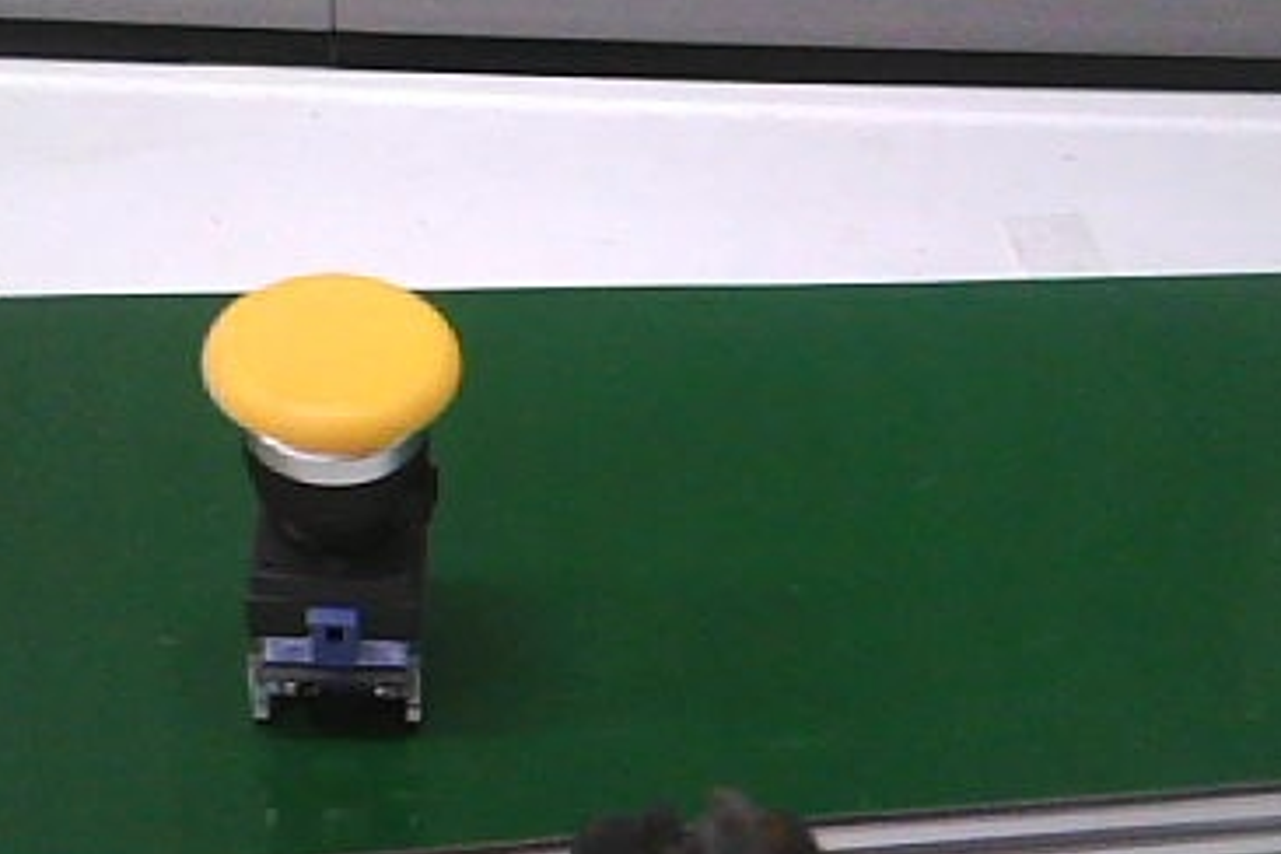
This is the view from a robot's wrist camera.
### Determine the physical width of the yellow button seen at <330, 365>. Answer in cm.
3.9 centimetres

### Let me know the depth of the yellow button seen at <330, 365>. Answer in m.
0.263 metres

